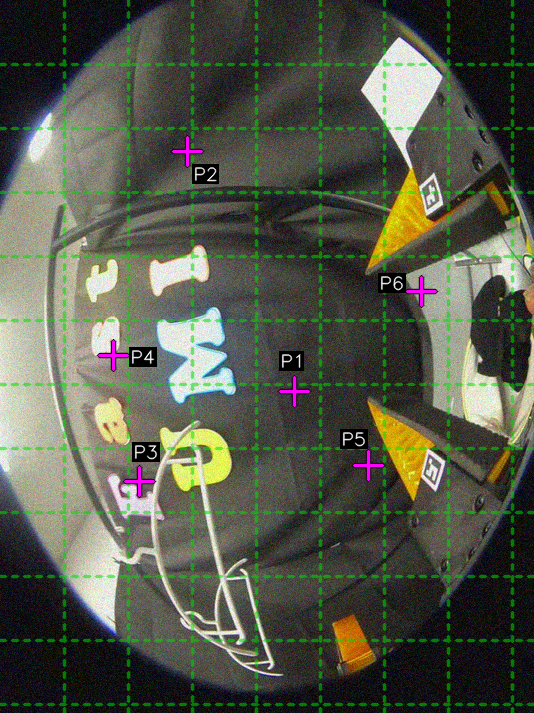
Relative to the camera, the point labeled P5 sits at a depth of 35.0 in.
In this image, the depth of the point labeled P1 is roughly 34.7 in.
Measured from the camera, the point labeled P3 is 33.4 in away.
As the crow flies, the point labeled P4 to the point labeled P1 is 35.1 in.
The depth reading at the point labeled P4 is 33.3 in.
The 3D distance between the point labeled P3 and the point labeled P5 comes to 46.3 in.
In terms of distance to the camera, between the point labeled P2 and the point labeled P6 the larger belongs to the point labeled P6.
